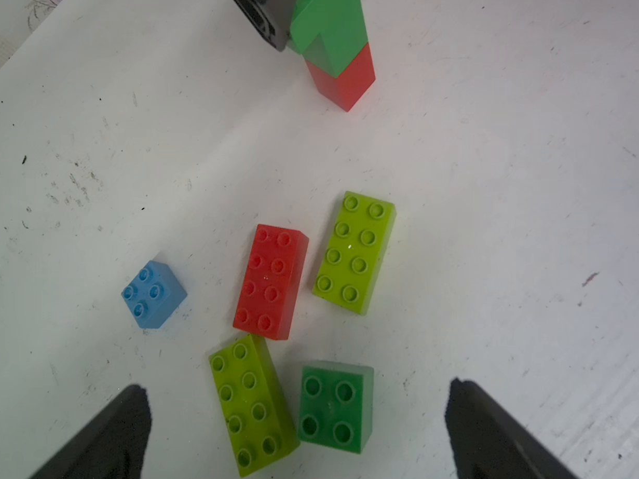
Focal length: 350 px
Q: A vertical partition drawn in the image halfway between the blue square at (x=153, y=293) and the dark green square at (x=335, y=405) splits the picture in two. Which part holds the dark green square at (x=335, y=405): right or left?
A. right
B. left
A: A.
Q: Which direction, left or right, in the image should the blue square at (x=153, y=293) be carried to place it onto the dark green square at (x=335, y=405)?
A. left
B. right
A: B.
